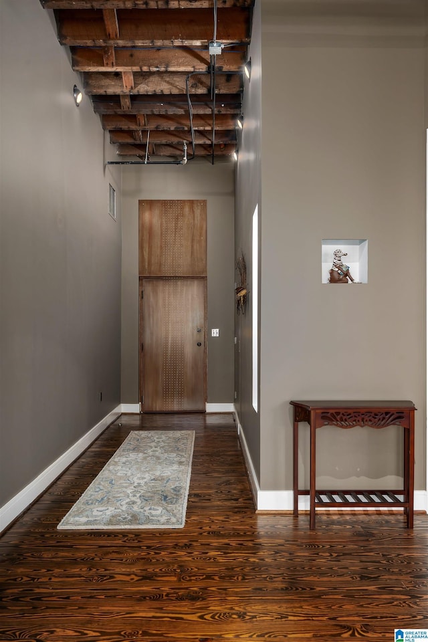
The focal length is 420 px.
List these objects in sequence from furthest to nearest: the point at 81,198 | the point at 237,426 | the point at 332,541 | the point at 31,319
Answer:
1. the point at 237,426
2. the point at 81,198
3. the point at 31,319
4. the point at 332,541

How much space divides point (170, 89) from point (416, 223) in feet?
9.13

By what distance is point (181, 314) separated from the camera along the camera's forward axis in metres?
5.91

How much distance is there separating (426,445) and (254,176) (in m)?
2.23

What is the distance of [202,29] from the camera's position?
3.44m

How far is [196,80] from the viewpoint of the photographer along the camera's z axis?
13.4ft

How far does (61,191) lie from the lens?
3.42 m

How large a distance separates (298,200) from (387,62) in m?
1.06

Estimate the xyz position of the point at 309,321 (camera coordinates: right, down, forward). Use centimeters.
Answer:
(62, 0, 270)

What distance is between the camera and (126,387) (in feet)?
19.4

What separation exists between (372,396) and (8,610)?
2224mm

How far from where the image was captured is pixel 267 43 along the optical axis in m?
2.67

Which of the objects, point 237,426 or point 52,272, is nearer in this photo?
point 52,272

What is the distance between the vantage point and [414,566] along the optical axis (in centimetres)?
206

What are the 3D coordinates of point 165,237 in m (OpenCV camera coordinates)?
(-0.69, -1.18, 5.92)

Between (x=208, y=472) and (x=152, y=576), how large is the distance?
4.81 feet

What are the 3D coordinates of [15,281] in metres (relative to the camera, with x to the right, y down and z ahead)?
(-1.23, -0.25, 2.58)

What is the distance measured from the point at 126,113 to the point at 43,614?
14.8ft

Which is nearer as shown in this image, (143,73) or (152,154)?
(143,73)

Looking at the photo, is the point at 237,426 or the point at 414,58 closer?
the point at 414,58

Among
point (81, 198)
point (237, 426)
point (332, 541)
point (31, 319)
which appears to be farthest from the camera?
point (237, 426)

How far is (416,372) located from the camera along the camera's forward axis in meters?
2.71

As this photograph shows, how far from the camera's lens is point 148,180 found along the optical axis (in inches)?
233
